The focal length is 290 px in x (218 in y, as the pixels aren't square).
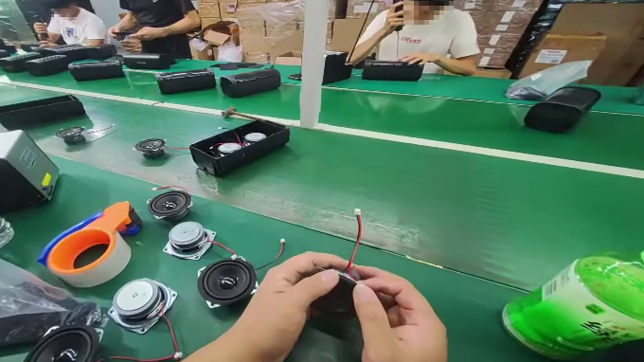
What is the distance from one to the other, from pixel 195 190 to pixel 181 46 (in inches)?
62.09

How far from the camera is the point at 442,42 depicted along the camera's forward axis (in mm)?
1317

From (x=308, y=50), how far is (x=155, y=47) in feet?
4.473

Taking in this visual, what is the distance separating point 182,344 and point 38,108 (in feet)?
3.233

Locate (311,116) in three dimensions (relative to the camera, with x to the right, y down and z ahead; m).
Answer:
(-0.031, -0.233, 0.781)

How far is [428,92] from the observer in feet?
4.269

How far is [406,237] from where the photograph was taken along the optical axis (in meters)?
0.507

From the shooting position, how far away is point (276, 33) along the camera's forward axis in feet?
10.013

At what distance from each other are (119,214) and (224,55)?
3846mm

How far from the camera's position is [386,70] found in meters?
1.192

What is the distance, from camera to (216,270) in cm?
37.7

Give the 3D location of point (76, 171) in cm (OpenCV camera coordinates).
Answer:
(-54.0, -2.3, 55.9)

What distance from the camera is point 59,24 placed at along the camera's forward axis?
177.7 centimetres

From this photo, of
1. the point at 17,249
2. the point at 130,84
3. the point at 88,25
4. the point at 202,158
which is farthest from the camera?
the point at 88,25

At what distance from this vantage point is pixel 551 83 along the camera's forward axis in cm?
103.7

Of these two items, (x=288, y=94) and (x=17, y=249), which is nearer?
(x=17, y=249)

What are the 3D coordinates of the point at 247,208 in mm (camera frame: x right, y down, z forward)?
(-135, 64, 516)

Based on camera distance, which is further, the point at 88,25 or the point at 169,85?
the point at 88,25

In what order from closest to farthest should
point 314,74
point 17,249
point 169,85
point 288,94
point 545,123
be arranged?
point 17,249, point 314,74, point 545,123, point 169,85, point 288,94

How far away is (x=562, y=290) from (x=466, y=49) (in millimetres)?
1377

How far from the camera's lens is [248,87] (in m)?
0.997

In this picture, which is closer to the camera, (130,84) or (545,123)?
(545,123)

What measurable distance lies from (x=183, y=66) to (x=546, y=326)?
1.691 metres
